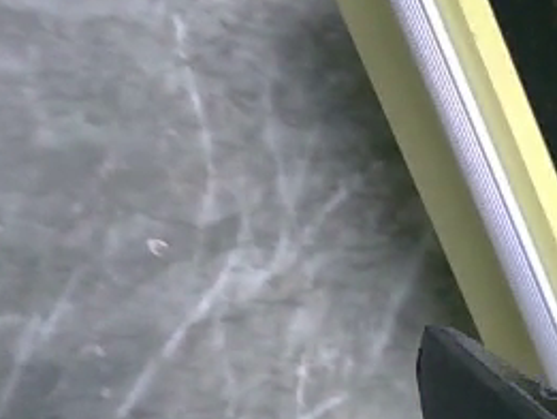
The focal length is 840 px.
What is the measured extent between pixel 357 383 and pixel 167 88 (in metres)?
0.155

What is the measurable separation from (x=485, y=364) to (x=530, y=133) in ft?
0.451

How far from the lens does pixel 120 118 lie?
12.63 inches

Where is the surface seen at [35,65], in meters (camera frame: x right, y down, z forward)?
(-0.089, -0.053, 0.303)

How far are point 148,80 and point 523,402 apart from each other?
0.249 meters

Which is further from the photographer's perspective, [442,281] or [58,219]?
[442,281]

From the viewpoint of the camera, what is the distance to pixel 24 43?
301 millimetres

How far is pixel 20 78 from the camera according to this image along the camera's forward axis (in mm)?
299

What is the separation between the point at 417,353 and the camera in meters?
0.397

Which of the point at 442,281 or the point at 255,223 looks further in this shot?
the point at 442,281

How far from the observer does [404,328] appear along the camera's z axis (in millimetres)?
394

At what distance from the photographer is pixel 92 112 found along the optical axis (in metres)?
0.314

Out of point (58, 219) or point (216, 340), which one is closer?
point (58, 219)

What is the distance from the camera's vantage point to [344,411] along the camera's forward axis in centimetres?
37.0

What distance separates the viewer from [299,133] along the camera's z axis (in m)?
0.368

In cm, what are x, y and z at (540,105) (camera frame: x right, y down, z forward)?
(10.2, -4.0, 33.6)

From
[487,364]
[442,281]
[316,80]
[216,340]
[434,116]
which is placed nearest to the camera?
[487,364]

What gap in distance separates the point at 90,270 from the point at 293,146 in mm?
107

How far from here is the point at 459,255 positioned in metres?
0.295

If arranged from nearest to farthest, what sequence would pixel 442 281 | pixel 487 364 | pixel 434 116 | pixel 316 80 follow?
pixel 487 364 < pixel 434 116 < pixel 316 80 < pixel 442 281

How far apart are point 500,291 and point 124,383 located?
0.141 meters

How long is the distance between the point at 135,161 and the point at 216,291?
0.204ft

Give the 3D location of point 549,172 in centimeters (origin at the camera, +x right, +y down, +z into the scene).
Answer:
(7.8, -1.1, 24.8)
